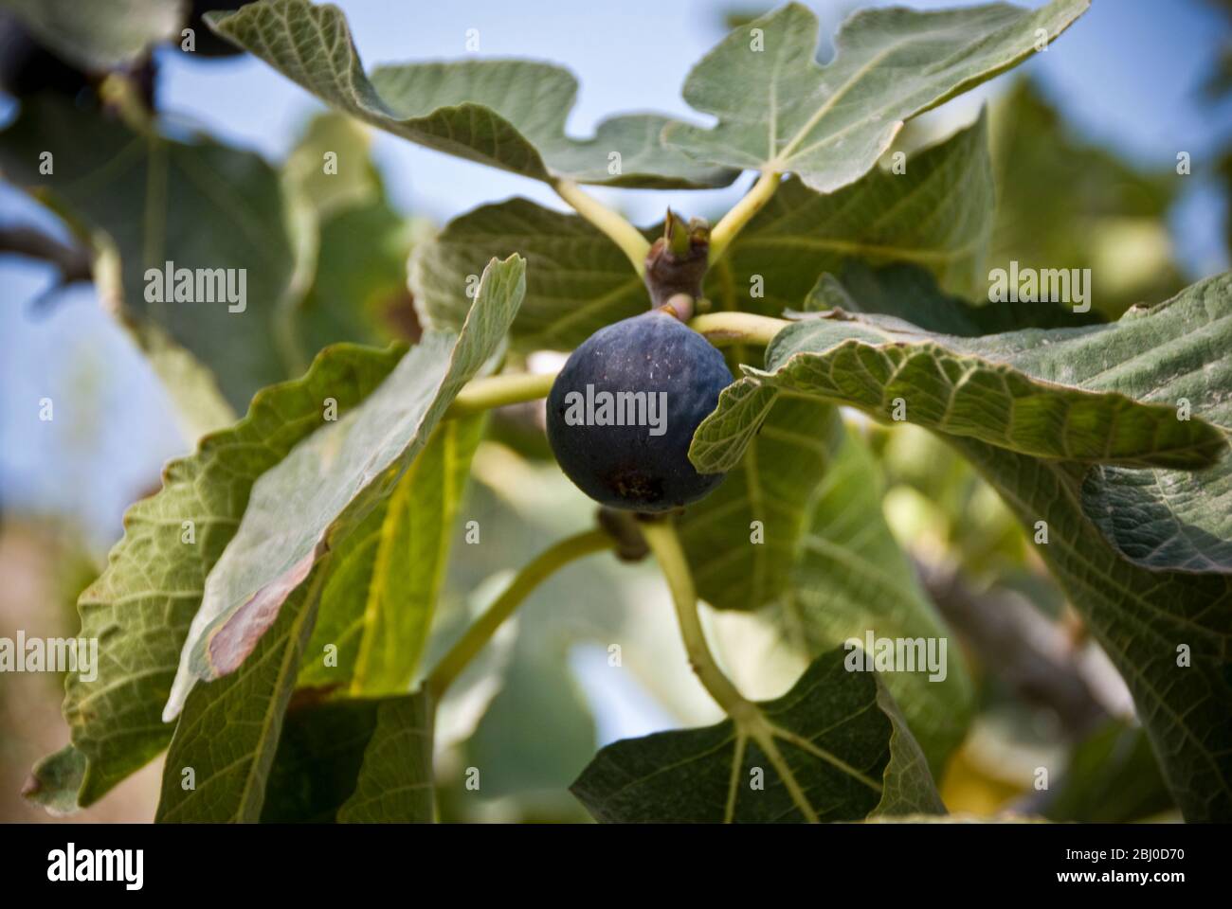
Input: The branch located at (x=1021, y=647) and the fig stem located at (x=510, y=606): which one is nearer to the camera?
Output: the fig stem
Input: Which one is more in the foreground, the small unripe fig located at (x=636, y=413) or the lobed leaf located at (x=760, y=253)?
Output: the small unripe fig
Input: What's the distance from my viewpoint to point (x=680, y=443), in centimetres?
Output: about 34.7 cm
Input: Estimate the distance from the camera to the sunlit leaf located at (x=337, y=486). Use centimetres.
Output: about 36.1 cm
Input: Which is at a greater distance from the camera, point (x=912, y=372) or point (x=849, y=91)?
Output: point (x=849, y=91)
Input: Report the point-to-point distance between the fig stem located at (x=510, y=606) and the branch located at (x=1021, y=647). Use centimetres.
Output: about 28.4 cm
Input: Checking: how far is point (x=1211, y=774) from my camera right now, in centimetres?
Output: about 38.1 cm
